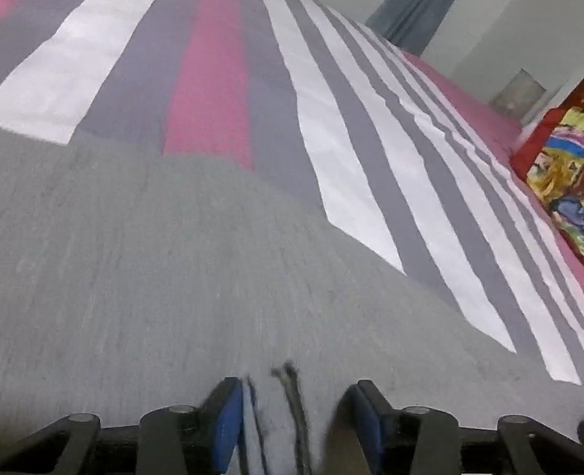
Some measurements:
In camera coordinates, point (244, 61) has a depth of fifteen inches.
In the real scene, point (533, 283) and point (454, 54) are separated by seventy-three inches, point to point.
In terms of distance to the camera, between point (567, 259) and point (454, 54) the larger belongs to point (454, 54).
Relative to the camera, point (533, 283) sits at a depth of sixteen inches.
Comparing point (175, 381) and point (159, 209), the more distant object is point (159, 209).
Relative to the camera, point (147, 228) sits at a depth of seven inches.
Point (567, 259) lies at a distance from point (159, 209) of about twenty-four inches.
